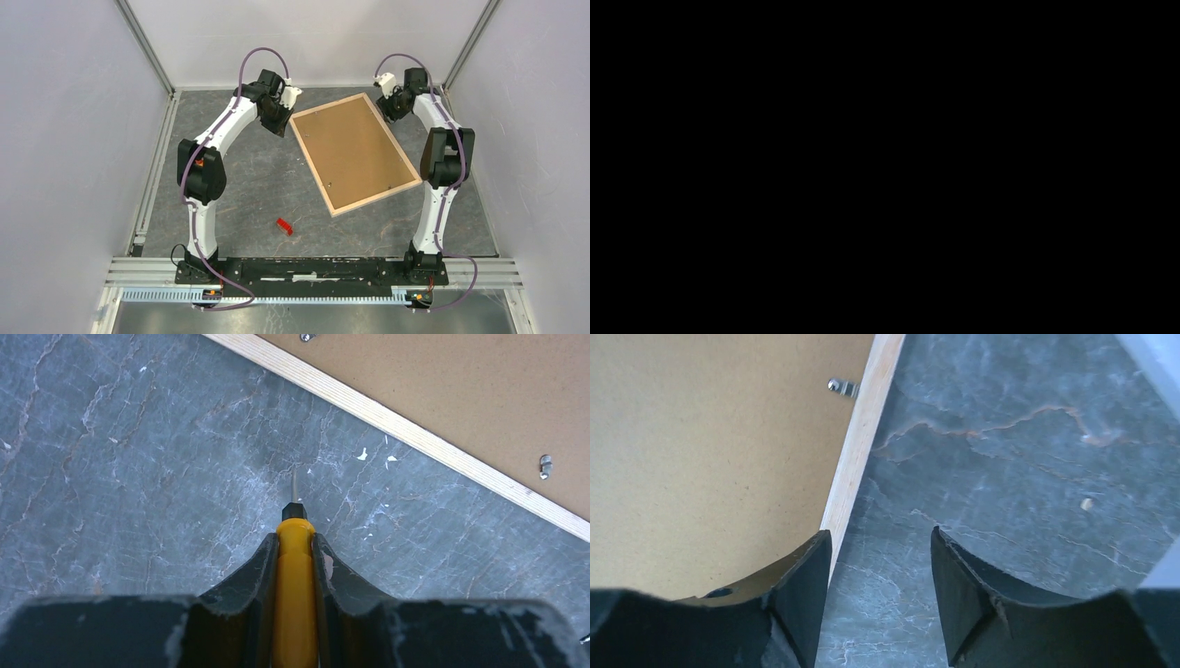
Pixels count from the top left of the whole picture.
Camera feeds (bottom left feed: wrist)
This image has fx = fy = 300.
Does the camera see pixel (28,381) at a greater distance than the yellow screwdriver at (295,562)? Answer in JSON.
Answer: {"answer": true}
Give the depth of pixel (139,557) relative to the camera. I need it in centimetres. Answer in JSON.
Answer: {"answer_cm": 27.1}
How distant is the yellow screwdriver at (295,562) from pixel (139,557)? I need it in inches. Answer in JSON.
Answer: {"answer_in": 8.4}
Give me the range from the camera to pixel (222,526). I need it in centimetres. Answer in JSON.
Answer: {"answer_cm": 26.6}
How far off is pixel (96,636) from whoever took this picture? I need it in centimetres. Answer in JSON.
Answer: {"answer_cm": 3.1}
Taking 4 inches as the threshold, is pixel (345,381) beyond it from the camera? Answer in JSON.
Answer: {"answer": true}
